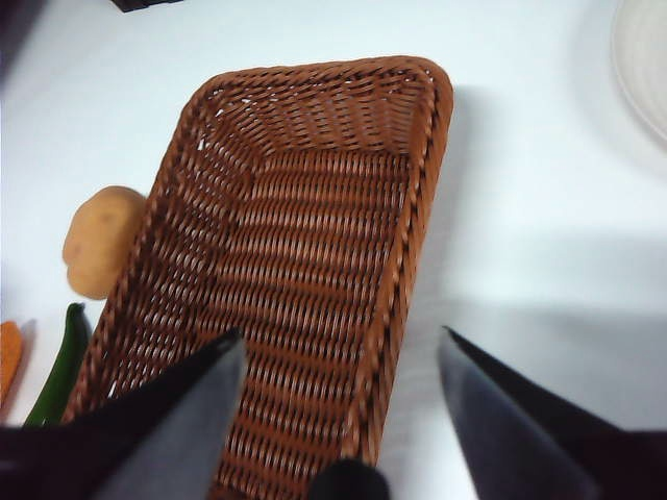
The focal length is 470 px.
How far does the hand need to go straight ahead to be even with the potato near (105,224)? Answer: 8.9 inches
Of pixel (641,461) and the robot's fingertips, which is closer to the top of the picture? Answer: the robot's fingertips
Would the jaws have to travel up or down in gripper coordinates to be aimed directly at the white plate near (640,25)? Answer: up
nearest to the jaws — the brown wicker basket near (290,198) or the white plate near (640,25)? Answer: the brown wicker basket
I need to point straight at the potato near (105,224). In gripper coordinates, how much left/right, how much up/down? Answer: left by 6.9 inches and down by 1.5 inches
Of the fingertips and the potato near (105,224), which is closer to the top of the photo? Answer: the potato near (105,224)
